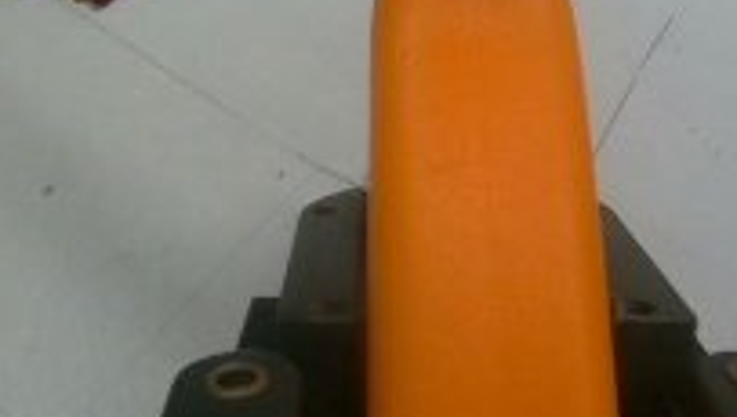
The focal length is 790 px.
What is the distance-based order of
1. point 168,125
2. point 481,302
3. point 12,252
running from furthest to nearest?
point 168,125 > point 12,252 > point 481,302

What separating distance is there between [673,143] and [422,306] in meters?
0.158

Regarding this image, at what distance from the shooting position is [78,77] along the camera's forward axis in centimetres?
22.2

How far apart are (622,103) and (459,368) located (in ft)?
0.540

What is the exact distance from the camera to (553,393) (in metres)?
0.073

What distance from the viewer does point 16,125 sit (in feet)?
0.701

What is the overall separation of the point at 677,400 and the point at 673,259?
12.6 centimetres

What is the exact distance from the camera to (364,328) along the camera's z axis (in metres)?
0.081

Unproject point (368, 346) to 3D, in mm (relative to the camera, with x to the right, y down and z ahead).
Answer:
(0, 14, 80)

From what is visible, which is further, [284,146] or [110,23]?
[110,23]

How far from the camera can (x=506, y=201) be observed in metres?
0.081

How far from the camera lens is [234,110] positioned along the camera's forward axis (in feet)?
0.711

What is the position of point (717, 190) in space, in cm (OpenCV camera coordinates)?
(9.1, -0.5, 20.4)

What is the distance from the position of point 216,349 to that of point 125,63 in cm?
9.3

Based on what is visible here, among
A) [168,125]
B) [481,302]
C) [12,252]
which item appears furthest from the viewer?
[168,125]

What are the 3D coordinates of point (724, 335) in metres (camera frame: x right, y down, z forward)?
(0.084, 0.030, 0.183)

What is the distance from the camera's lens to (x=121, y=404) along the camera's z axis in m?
0.174

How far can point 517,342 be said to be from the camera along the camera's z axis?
7.5 centimetres

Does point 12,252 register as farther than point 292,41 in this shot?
No

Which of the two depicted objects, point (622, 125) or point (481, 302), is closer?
point (481, 302)

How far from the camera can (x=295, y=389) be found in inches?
2.87

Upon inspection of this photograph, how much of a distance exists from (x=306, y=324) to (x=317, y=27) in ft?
0.545
